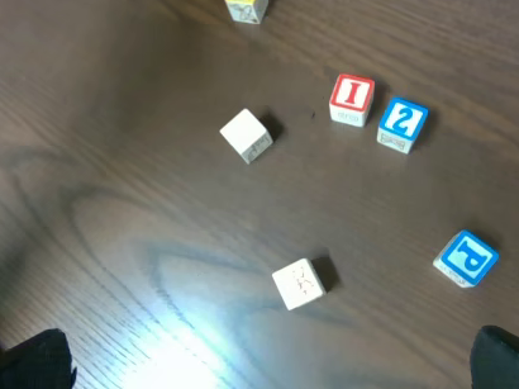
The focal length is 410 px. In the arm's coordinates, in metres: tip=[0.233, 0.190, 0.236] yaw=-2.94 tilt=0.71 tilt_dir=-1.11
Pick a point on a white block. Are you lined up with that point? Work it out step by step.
White block: at (244, 131)
Going straight down, the gripper lands at: (332, 330)
Offset right in the picture ≈ -0.065 m
Offset up in the picture ≈ 0.162 m
Picture right, in the arm's axes = (cos(yaw), sin(yaw)) = (cos(-2.94), sin(-2.94)) = (-0.980, -0.200)
Picture up, in the arm's axes = (-sin(yaw), cos(yaw)) = (0.200, -0.980)
Move = offset right × picture right + offset up × picture up = -0.065 × (-0.980, -0.200) + 0.162 × (0.200, -0.980) = (0.096, -0.146) m
Target = tip + move = (0.233, 0.190) + (0.096, -0.146) = (0.329, 0.044) m
Length of the move = √(0.096² + (-0.146)²) = 0.175 m
Lined up (within 0.02 m)? 0.175 ≥ 0.02, so no
